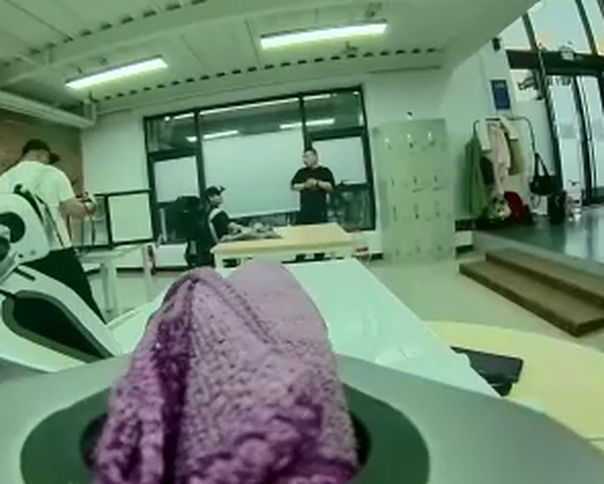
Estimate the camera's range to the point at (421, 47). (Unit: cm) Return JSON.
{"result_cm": 384.8}
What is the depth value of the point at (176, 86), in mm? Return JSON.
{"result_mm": 4011}
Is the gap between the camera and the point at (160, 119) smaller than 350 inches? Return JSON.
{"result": true}
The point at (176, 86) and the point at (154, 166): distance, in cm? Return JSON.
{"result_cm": 135.1}
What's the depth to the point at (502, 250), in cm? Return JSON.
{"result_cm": 361.4}
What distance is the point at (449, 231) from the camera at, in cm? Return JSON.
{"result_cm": 404.8}
